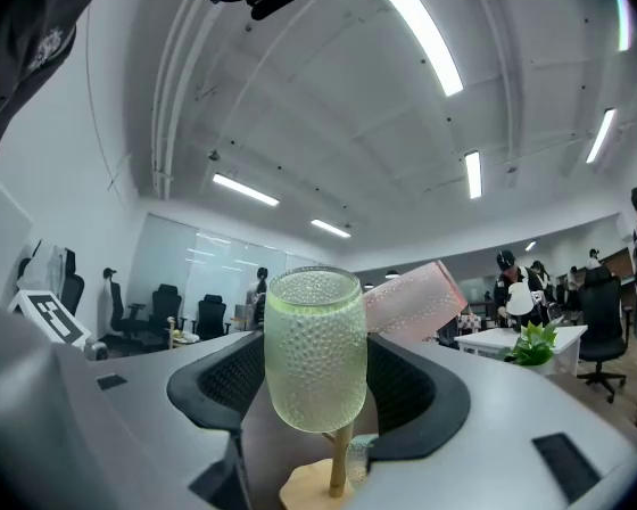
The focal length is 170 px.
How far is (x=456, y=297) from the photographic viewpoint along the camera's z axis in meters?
0.127

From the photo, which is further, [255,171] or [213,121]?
[255,171]

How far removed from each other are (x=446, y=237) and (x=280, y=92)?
14.754 ft

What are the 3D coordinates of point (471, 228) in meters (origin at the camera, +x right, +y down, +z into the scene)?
(3.576, -0.596, 3.211)

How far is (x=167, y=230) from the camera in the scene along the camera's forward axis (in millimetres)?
2656

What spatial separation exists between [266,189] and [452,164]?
4.066 m

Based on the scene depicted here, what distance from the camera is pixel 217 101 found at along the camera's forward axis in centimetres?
181.1

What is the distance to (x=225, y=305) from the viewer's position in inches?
118.59

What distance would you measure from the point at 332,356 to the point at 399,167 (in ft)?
12.663

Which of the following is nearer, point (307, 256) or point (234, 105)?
point (234, 105)

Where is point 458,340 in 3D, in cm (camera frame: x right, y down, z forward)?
(116.3, 72.4, 111.6)

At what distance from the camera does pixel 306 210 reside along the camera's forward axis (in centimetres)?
465.5

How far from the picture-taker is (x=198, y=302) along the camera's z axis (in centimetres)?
280.6

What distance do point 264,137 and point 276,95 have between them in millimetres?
832

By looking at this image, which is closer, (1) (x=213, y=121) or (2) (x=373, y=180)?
(1) (x=213, y=121)

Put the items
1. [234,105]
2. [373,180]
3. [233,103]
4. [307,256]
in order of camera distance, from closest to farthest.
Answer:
[234,105], [233,103], [373,180], [307,256]

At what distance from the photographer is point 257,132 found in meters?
2.496

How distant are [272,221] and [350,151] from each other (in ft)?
8.382

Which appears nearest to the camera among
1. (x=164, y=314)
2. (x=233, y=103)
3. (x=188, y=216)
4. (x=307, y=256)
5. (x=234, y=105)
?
(x=234, y=105)

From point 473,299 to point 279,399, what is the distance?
5374 mm

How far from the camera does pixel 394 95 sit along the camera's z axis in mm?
1733

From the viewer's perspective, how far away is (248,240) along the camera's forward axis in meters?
3.805

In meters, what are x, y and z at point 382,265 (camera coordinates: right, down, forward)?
(1.860, 0.321, 4.804)
